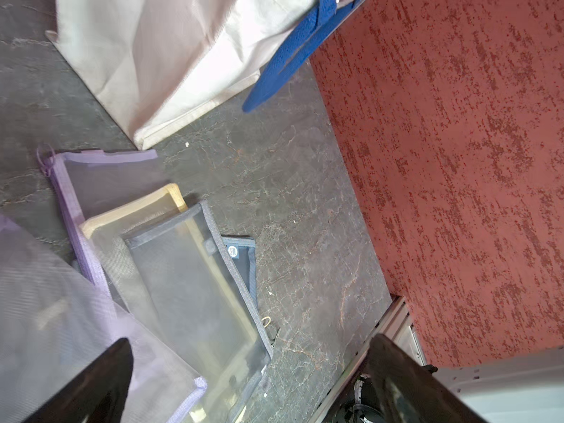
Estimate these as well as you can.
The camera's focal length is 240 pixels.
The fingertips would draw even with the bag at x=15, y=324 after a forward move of 7.7 cm.
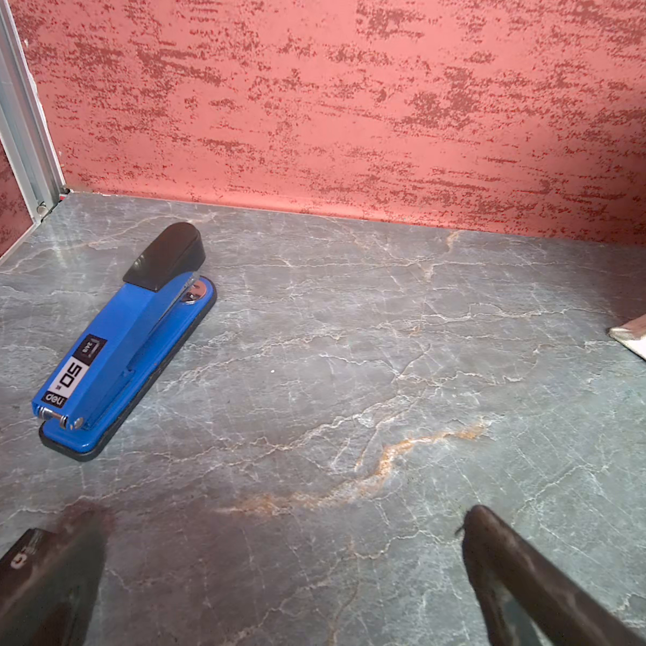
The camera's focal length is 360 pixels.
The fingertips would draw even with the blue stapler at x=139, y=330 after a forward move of 12.8 cm.
